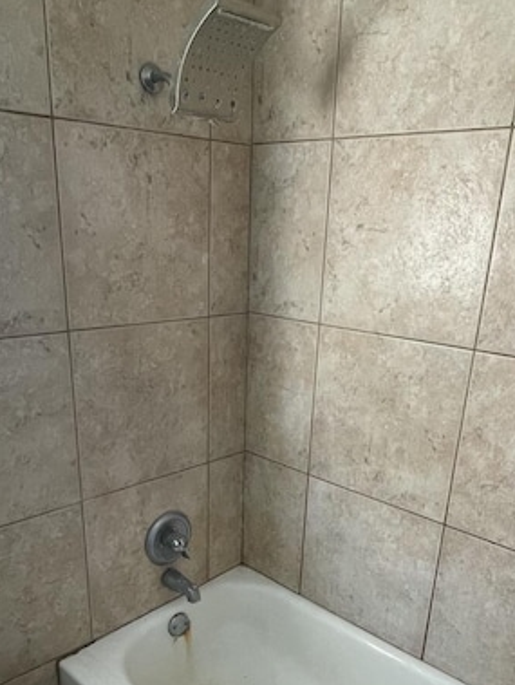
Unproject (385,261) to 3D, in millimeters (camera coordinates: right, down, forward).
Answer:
(304, -170, 1565)

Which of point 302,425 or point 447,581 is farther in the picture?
point 302,425

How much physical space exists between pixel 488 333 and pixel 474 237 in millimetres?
204

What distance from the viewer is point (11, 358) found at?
1.36m

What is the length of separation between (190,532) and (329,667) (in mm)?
591

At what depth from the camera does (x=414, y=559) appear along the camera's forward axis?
1.55 metres

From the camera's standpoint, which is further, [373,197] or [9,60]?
[373,197]

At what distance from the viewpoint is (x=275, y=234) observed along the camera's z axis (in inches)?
70.2

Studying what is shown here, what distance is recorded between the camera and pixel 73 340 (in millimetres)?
1464

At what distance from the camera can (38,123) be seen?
1374 mm

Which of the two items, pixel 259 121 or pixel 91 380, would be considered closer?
pixel 91 380

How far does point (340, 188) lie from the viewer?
1.64 meters

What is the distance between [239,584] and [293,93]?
1399 millimetres

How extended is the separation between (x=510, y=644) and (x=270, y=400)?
91 centimetres

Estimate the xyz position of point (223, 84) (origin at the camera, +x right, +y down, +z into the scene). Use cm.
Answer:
(-8, -53, 151)

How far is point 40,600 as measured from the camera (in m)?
1.47

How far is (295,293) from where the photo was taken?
1.76m

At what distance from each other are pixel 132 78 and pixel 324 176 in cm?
49

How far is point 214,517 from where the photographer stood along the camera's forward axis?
74.3 inches

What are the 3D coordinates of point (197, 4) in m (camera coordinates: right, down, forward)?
(-0.14, -0.75, 1.65)

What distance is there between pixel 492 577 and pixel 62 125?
1386 mm
